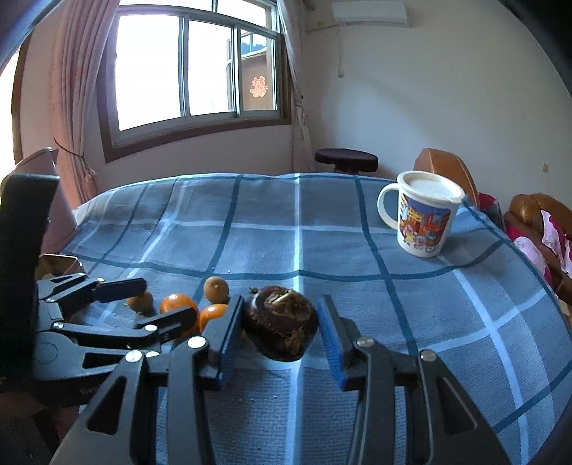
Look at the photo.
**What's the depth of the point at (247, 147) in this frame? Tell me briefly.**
The z-distance from the camera to the point at (247, 147) is 174.5 centimetres.

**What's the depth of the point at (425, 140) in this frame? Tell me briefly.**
The z-distance from the camera to the point at (425, 140) is 165.9 centimetres.

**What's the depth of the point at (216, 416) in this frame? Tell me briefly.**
The z-distance from the camera to the point at (216, 416) is 11.1 centimetres.

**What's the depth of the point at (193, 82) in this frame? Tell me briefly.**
The z-distance from the camera to the point at (193, 82) is 117.9 centimetres.

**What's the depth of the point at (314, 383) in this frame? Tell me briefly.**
The z-distance from the camera to the point at (314, 383) is 13.1 centimetres.

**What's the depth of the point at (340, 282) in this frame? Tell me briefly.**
The z-distance from the camera to the point at (340, 282) is 22.5 centimetres.

